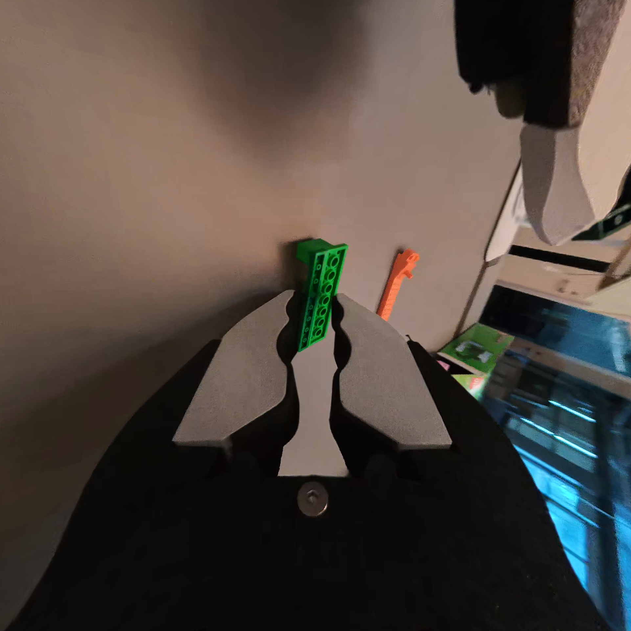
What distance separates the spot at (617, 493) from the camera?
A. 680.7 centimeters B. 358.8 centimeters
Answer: B
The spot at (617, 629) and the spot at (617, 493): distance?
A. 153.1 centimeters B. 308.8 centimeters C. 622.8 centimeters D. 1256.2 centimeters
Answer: A
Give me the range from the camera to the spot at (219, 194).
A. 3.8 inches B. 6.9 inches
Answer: A
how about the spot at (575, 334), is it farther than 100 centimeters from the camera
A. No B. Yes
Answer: B
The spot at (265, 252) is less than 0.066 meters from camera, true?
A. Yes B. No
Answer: B
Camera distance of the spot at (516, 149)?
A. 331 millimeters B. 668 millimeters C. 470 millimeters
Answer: A
